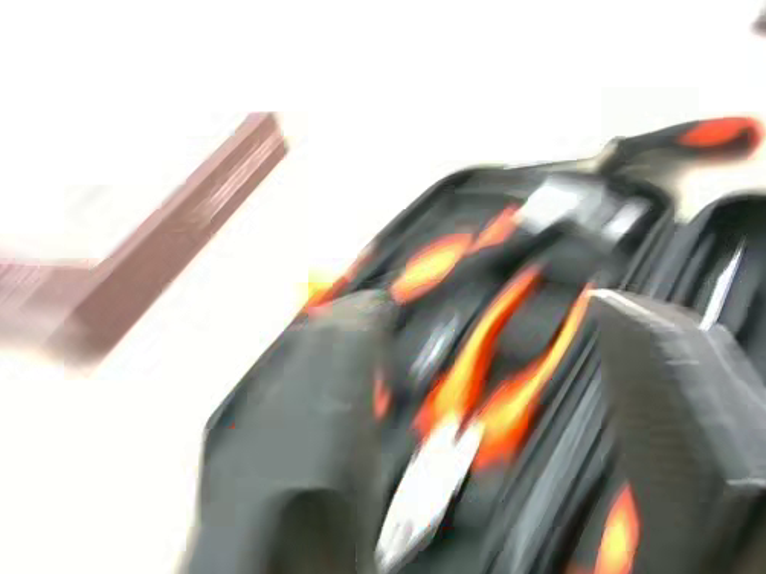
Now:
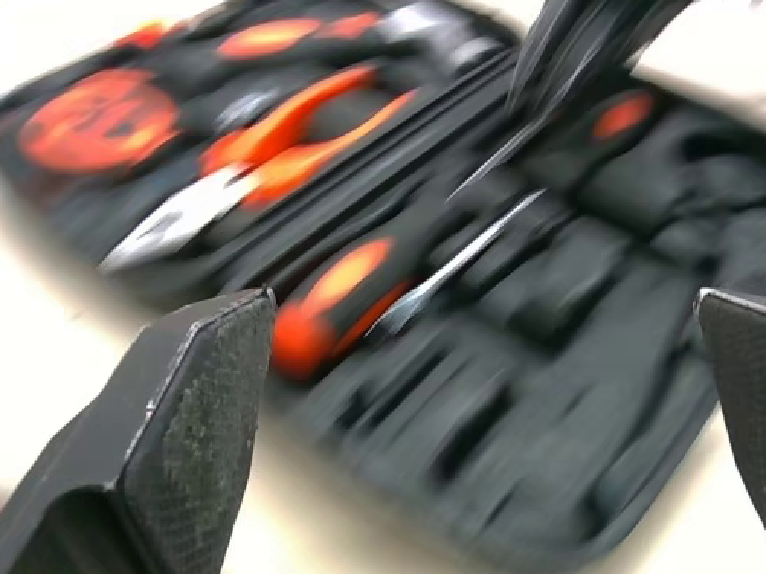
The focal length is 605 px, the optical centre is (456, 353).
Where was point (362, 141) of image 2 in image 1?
[566, 358]
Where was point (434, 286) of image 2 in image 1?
hidden
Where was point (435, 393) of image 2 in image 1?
out of view
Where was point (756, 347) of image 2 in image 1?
on the gripper
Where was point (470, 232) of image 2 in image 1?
hidden
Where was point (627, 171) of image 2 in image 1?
out of view
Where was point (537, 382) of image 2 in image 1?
out of view
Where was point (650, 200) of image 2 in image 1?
out of view
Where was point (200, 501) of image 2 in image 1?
on the gripper
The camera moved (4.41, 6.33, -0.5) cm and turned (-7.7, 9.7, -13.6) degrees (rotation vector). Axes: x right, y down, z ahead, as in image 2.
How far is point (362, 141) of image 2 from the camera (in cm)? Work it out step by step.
Same point in image 1: (566, 358)
Lens distortion: small
With the camera's turn undone = (566, 358) rotated by (7.7, -9.7, 13.6) degrees = (469, 291)
Disparity in y = 291 − 141 = 150 px
Pixels from centre = 291 − 353 = -62 px
Depth = (focal length × move down − pixels from centre × move ahead) ÷ disparity = (605 × 6.33 − (-62) × (-0.5)) ÷ 150 = (3829.65 − 31) ÷ 150 = 3798.65 ÷ 150 = 25.3 cm
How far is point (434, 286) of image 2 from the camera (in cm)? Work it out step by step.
Same point in image 1: hidden, so can't triangulate
Depth ≈ 21.4 cm
